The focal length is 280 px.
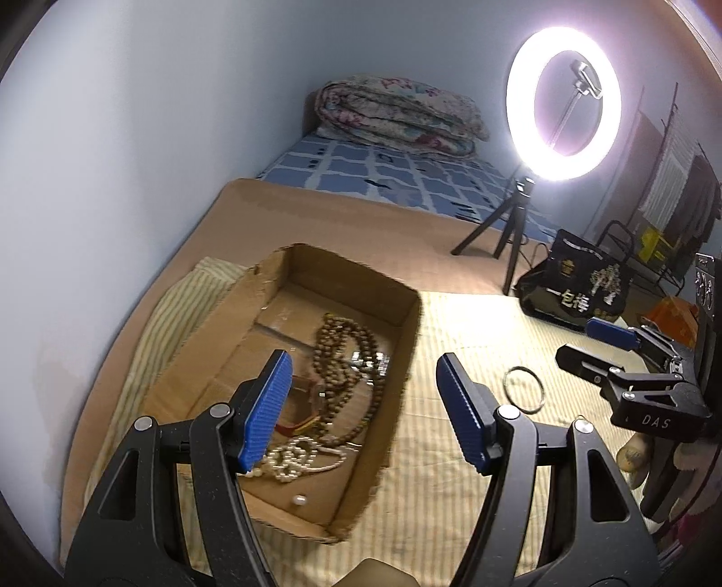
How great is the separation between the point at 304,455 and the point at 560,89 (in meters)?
0.544

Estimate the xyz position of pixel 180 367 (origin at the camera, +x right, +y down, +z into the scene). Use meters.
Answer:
(-0.148, 0.067, 0.184)

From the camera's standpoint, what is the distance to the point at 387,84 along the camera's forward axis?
88.0cm

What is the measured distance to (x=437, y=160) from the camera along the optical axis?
108.5 centimetres

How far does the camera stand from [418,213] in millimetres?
591

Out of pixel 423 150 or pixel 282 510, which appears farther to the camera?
pixel 423 150

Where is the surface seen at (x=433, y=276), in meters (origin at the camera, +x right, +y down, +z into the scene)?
(0.114, -0.013, 0.436)

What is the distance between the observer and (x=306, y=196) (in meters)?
0.545

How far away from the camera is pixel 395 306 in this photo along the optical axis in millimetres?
317

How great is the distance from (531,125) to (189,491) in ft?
1.846

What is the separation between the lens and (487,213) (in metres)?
0.744

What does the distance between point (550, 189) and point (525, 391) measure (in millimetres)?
1873

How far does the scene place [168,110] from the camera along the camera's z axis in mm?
247

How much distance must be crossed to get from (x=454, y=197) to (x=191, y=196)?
70.7 cm

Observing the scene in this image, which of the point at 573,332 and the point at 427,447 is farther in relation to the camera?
the point at 573,332

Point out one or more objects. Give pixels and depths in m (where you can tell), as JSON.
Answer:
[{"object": "folded quilt", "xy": [397, 115], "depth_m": 0.972}, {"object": "thin metal bangle", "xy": [520, 368]}, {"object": "black printed bag", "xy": [573, 285], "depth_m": 0.366}, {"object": "shallow cardboard box", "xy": [409, 334]}, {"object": "long brown bead strand", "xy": [343, 348]}, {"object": "white pearl strand", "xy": [293, 456]}]

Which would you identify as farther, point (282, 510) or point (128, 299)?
point (128, 299)

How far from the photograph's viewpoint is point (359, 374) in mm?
271
